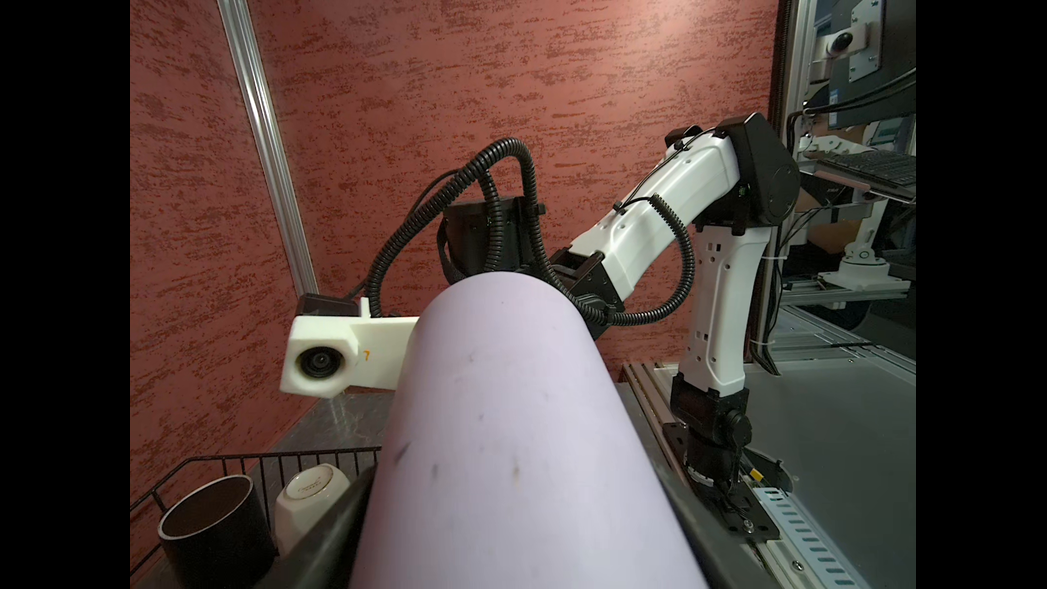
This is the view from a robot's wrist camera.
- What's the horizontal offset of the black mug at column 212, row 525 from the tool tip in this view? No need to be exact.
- From here, 303 mm left.
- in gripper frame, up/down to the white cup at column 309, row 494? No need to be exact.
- I'd say 246 mm down.
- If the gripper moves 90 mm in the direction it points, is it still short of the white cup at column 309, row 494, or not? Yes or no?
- Yes
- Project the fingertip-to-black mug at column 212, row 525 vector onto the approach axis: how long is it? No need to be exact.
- Close to 144 mm.
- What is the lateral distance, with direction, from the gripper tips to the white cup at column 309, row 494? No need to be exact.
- 209 mm left, approximately.
